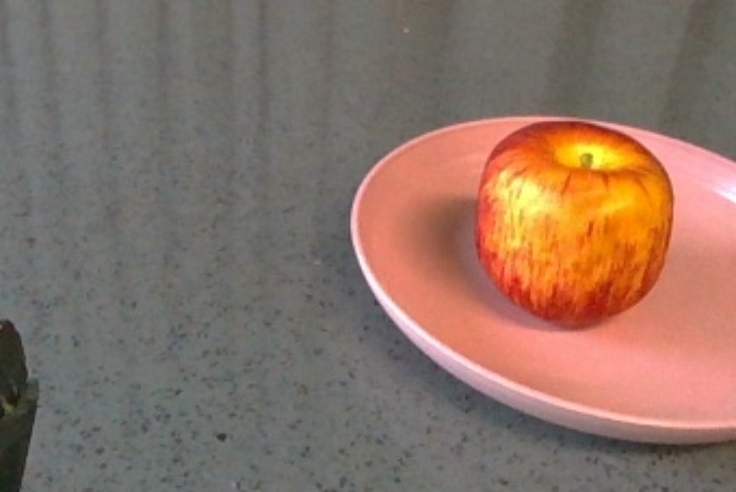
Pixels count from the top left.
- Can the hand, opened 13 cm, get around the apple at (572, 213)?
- Yes.
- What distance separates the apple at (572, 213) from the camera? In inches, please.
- Approximately 11.4 in.
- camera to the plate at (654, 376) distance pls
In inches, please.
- 12.0 in, roughly.
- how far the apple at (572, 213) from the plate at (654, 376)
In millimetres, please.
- About 70 mm.
